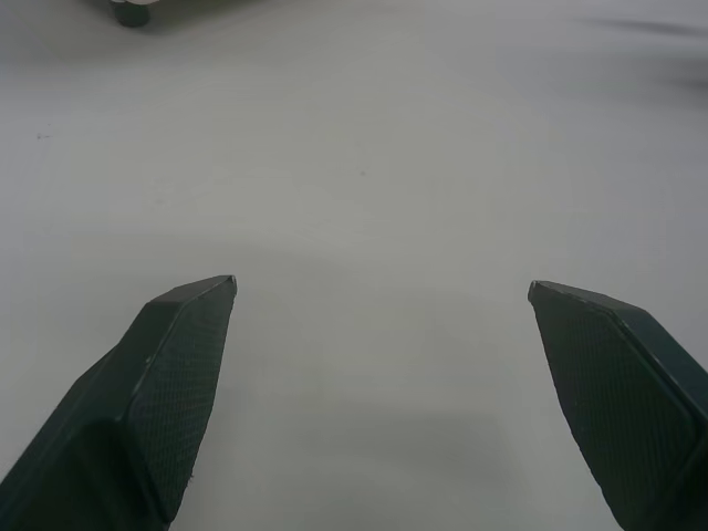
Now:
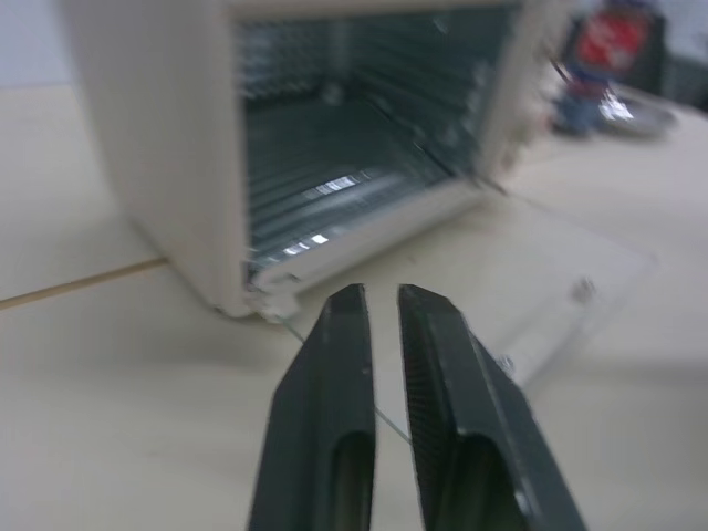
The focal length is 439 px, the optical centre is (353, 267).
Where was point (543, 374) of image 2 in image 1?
[513, 85]
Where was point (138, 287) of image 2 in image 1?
[57, 15]
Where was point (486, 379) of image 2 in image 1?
on the gripper
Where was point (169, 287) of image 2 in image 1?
[94, 15]
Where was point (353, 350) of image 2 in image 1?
on the gripper
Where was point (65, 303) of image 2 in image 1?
out of view
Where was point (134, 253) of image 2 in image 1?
out of view
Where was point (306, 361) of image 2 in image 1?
on the gripper
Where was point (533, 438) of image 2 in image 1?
on the gripper
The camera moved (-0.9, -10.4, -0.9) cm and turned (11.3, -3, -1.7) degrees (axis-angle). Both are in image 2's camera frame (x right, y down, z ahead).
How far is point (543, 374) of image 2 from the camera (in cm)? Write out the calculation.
Match in image 1: (513, 85)
Lens distortion: small
Without the rotation = (513, 85) rotated by (-11.3, 3, 1.7) degrees = (533, 182)
Parallax in y = 182 - 374 = -192 px
Pixels from centre = 182 - 267 = -85 px
Depth = (focal length · move down - pixels from centre · move ahead) / parallax = (439 · (-10.4) - (-85) · (-0.9)) / (-192) = (-4565.6 - 76.5) / (-192) = -4642.1 / (-192) = 24.2 cm
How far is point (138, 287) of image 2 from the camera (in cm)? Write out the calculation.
Match in image 1: (57, 15)
Lens distortion: small
Without the rotation = (57, 15) rotated by (-11.3, 3, 1.7) degrees = (118, 118)
Parallax in y = 118 - 287 = -169 px
Pixels from centre = 118 - 267 = -149 px
Depth = (focal length · move down - pixels from centre · move ahead) / parallax = (439 · (-10.4) - (-149) · (-0.9)) / (-169) = (-4565.6 - 134.1) / (-169) = -4699.7 / (-169) = 27.8 cm
